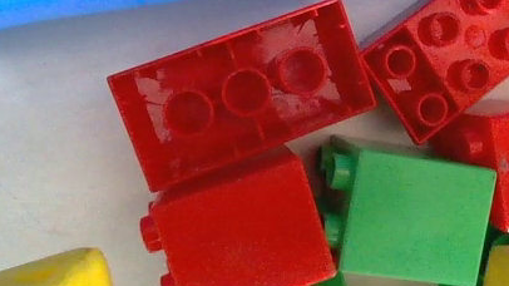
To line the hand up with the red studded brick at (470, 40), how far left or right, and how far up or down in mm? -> 50 mm to the right; 24 mm up
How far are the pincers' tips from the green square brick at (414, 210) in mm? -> 46 mm
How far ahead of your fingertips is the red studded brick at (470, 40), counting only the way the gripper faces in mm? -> 64 mm
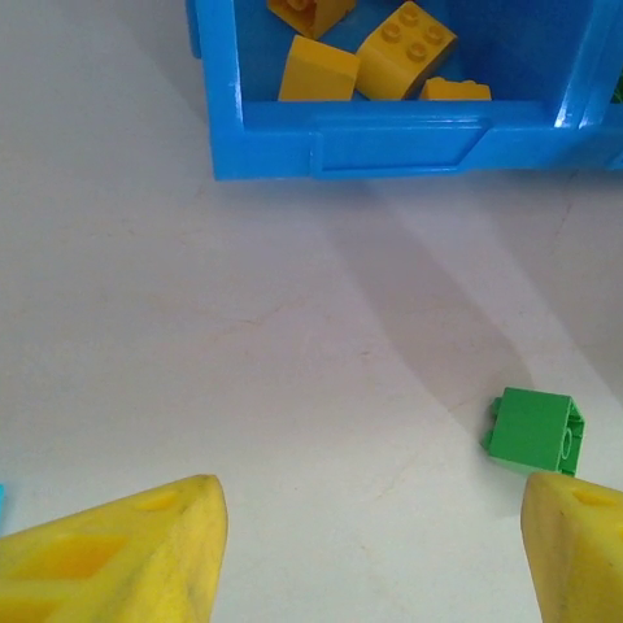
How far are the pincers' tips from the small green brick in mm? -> 134 mm
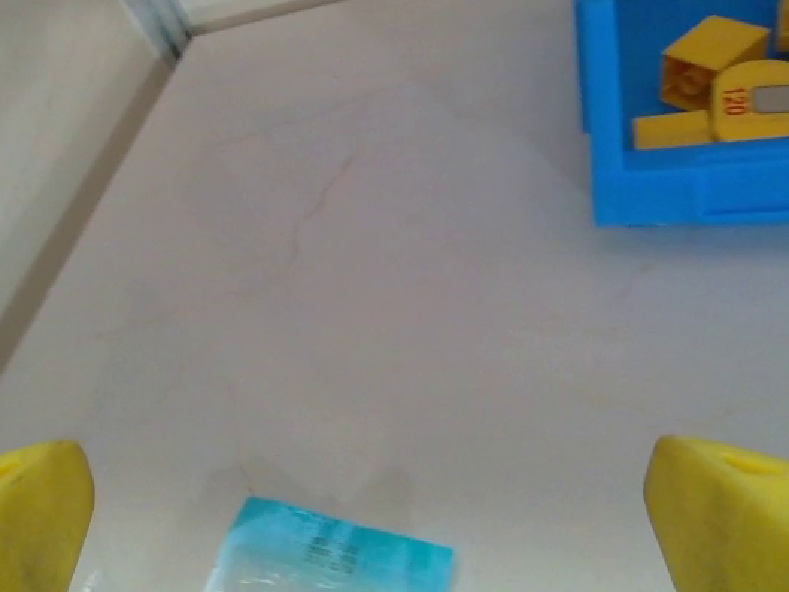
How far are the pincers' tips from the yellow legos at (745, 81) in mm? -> 279 mm
